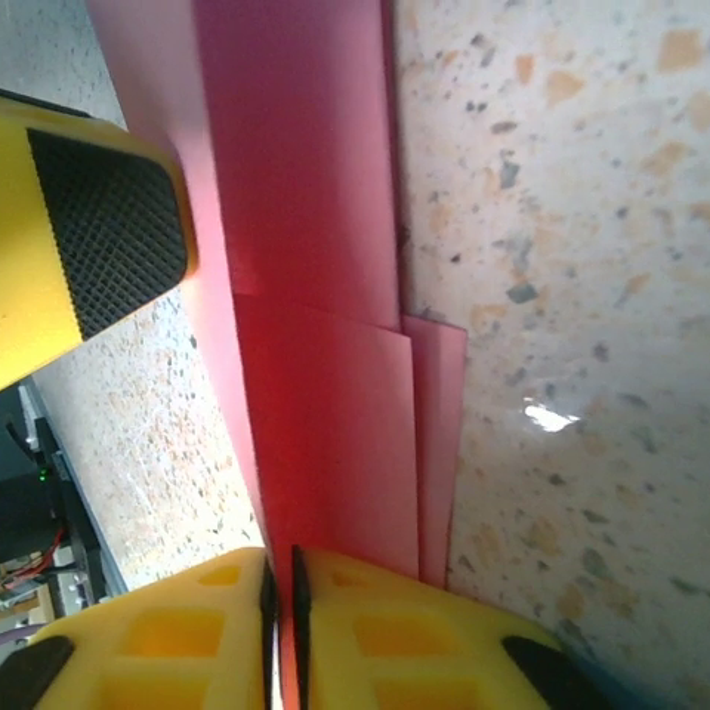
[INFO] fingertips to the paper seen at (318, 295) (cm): 4.7
